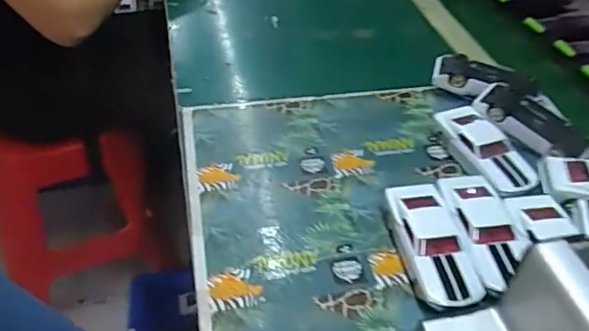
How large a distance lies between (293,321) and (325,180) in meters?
0.17

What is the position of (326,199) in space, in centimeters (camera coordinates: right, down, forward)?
(3.2, 3.5, 54.8)

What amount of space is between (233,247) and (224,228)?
0.080ft

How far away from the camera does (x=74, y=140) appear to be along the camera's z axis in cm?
100.6

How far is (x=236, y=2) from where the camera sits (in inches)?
44.64

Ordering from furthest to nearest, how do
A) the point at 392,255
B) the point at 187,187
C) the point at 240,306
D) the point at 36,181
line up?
the point at 36,181 > the point at 187,187 > the point at 392,255 > the point at 240,306

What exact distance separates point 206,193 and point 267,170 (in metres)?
0.07

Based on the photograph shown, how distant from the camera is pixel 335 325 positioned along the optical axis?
1.450 ft

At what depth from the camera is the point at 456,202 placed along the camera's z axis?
1.654 ft

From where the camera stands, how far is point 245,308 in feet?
1.47

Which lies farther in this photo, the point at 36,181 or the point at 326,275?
the point at 36,181

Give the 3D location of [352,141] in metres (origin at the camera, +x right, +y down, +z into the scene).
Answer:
(0.067, -0.028, 0.622)

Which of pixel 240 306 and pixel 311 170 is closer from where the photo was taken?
pixel 240 306

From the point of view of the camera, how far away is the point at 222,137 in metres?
0.63

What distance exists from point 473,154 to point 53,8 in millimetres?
625

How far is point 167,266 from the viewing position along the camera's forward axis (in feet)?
3.85

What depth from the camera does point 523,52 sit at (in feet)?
2.56

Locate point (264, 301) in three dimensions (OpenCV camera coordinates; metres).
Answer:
(-0.025, 0.115, 0.454)

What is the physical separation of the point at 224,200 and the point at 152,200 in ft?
1.95

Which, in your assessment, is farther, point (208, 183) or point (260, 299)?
point (208, 183)

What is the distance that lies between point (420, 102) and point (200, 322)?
39.4cm

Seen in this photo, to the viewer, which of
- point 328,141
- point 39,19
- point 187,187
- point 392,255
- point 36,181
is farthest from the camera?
point 36,181

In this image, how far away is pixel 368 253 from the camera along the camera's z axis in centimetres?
49.4
